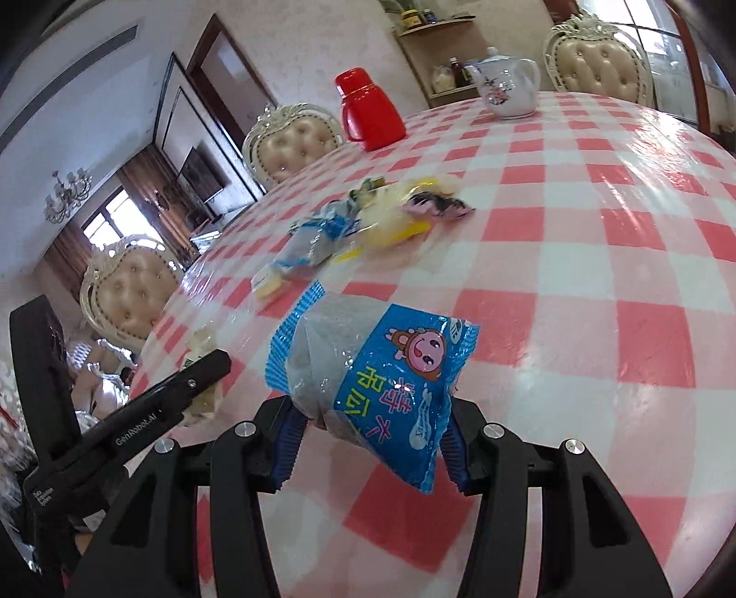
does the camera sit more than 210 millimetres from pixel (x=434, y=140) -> yes
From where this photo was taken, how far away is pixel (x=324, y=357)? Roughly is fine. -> roughly 91 millimetres
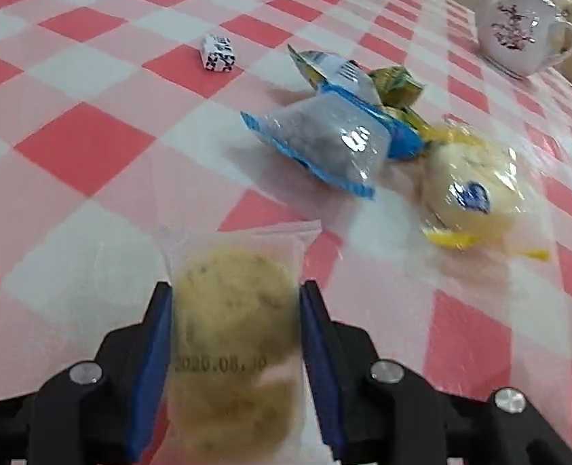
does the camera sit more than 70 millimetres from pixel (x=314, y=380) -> yes
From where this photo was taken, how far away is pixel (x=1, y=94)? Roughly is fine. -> roughly 193 millimetres
